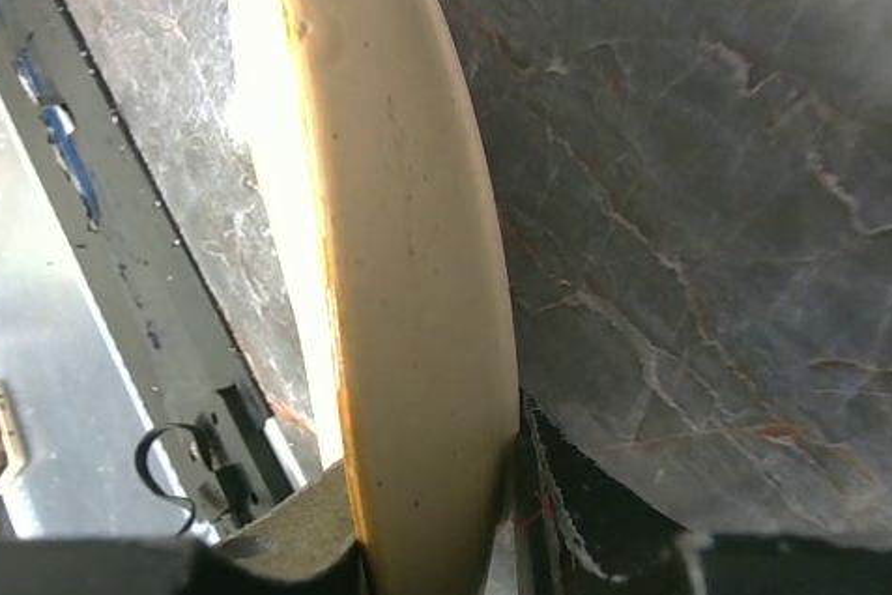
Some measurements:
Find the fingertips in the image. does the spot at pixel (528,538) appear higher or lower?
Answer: lower
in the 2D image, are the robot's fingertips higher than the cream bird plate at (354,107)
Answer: no
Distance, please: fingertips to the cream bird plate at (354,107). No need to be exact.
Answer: 3 inches
